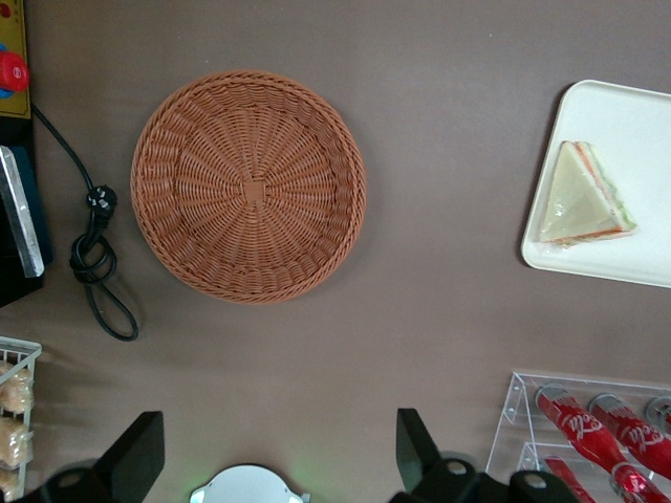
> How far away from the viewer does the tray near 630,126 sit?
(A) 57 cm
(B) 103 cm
(A)
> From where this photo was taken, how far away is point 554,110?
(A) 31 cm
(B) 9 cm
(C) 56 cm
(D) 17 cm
(C)
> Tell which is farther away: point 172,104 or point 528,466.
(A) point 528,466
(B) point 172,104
(A)
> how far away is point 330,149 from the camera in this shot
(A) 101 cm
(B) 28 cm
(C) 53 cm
(C)
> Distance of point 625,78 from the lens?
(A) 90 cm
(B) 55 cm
(B)
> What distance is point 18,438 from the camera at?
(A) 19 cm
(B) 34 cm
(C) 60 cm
(C)
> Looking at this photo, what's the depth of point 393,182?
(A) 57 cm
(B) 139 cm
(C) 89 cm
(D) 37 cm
(A)
